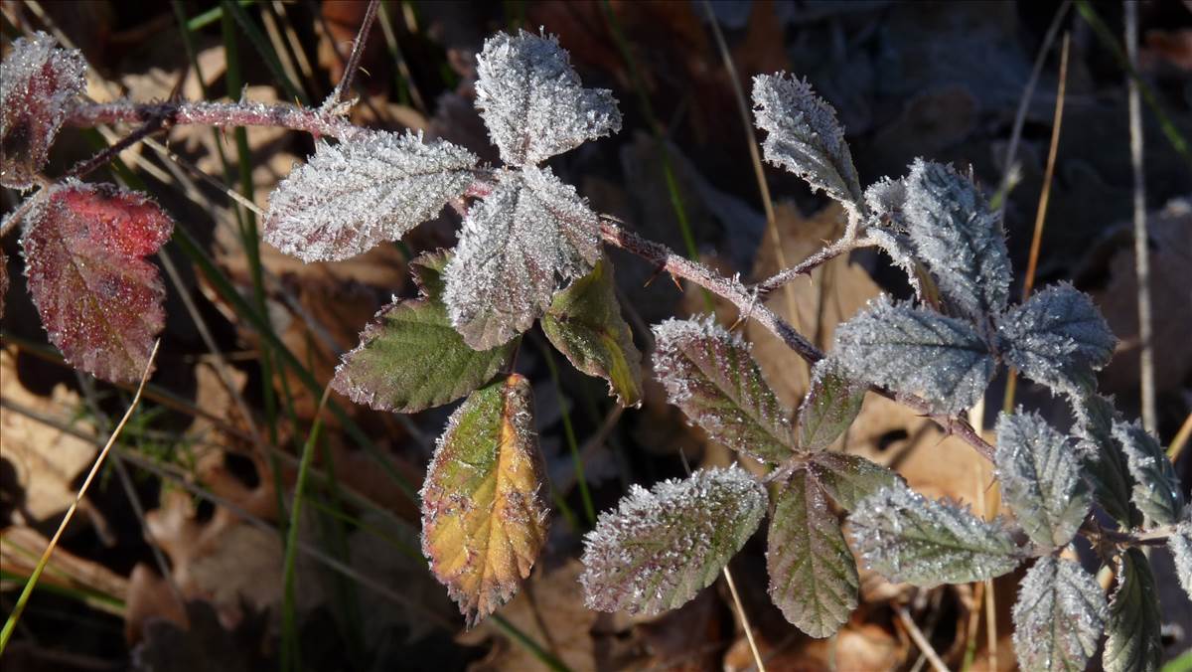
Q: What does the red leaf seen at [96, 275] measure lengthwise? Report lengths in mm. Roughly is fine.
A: 35 mm
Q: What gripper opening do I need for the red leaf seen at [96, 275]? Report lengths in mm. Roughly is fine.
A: 22 mm
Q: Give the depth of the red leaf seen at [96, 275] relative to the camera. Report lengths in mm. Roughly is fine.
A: 267 mm
